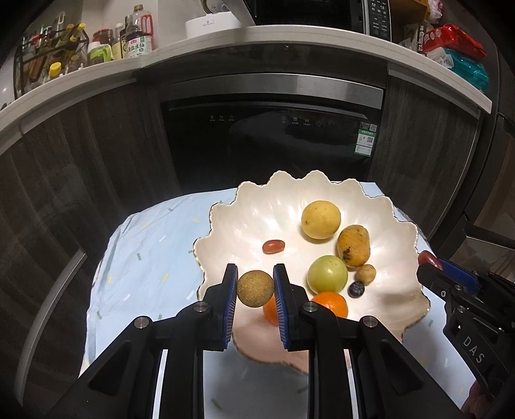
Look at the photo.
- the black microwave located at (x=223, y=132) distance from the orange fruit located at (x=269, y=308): 45.1 cm.
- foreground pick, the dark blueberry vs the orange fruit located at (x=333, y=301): The orange fruit.
